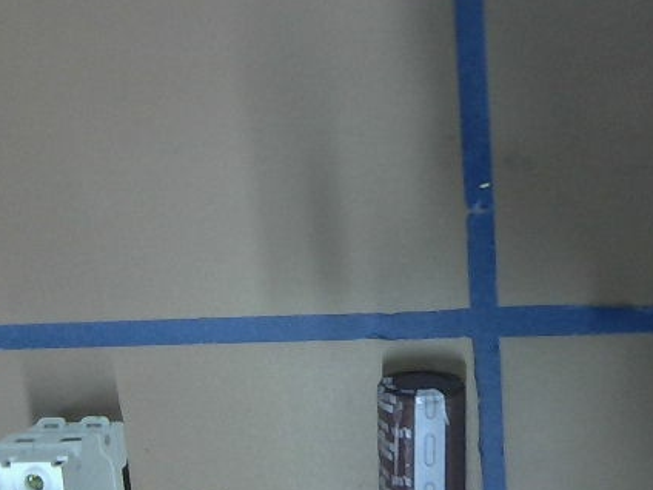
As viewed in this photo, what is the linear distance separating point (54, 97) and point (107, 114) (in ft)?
0.070

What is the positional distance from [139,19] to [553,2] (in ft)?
0.480

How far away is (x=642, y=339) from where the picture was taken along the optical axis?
240mm

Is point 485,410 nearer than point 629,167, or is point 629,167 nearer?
point 629,167

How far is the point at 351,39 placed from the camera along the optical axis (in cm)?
24.9

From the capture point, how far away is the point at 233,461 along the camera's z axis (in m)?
0.278

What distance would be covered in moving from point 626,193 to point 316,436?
0.469ft

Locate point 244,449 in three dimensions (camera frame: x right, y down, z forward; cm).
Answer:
(-3.1, 7.8, 27.6)

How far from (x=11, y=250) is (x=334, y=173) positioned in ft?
0.429

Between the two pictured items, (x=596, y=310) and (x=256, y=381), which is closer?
(x=596, y=310)

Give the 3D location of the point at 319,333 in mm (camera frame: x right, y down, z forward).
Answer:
(-2, 33, 264)

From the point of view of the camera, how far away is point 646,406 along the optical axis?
0.242 meters

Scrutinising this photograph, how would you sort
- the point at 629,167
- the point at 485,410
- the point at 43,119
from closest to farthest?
1. the point at 629,167
2. the point at 485,410
3. the point at 43,119

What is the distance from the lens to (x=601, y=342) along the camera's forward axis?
9.56 inches

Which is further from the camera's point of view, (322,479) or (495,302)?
(322,479)

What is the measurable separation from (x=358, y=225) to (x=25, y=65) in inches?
5.43

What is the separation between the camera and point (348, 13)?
9.77 inches

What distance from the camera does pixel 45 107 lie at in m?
0.276

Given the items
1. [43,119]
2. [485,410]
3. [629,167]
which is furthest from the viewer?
[43,119]

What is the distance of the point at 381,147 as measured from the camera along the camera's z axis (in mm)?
251

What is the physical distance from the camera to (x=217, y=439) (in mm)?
278

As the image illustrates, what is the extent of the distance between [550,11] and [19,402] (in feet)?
0.817

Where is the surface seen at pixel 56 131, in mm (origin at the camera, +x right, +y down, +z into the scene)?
(-101, -42, 276)
